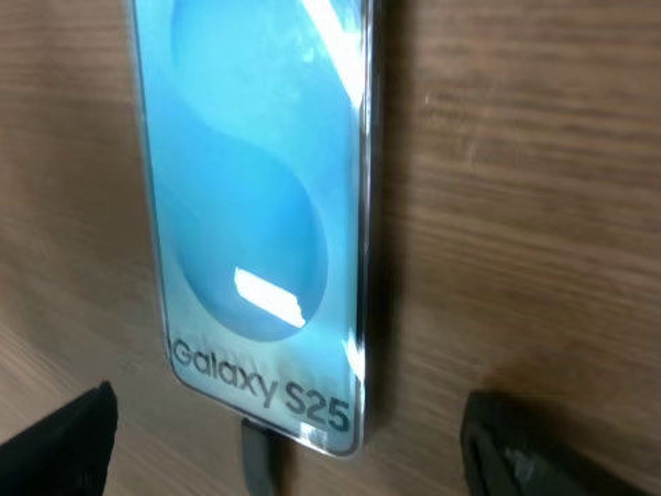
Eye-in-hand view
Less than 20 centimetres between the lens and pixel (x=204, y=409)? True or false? True
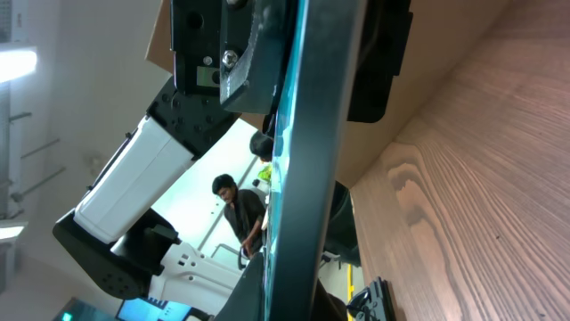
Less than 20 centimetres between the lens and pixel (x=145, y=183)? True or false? False
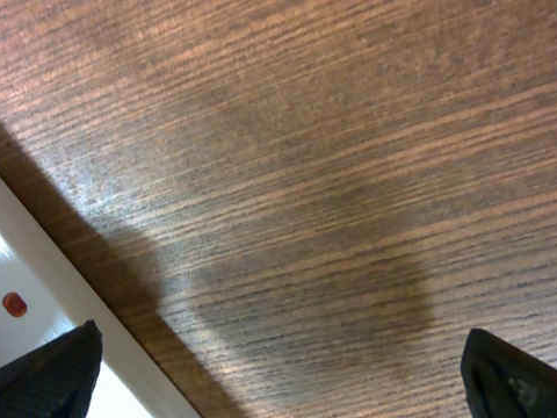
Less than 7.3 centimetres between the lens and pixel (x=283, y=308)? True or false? False
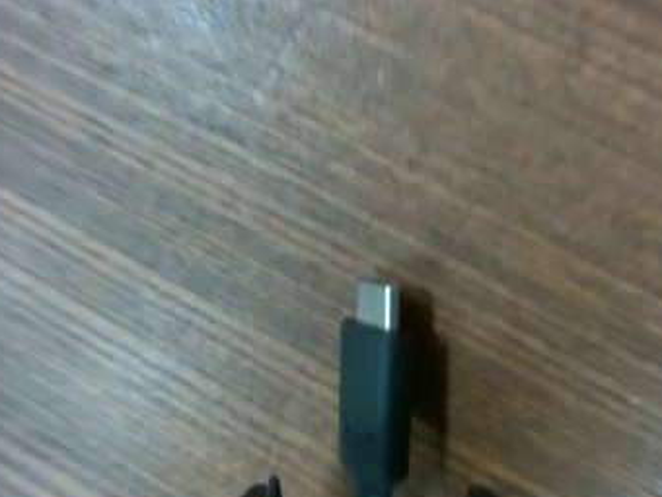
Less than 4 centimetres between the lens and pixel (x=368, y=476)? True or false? False
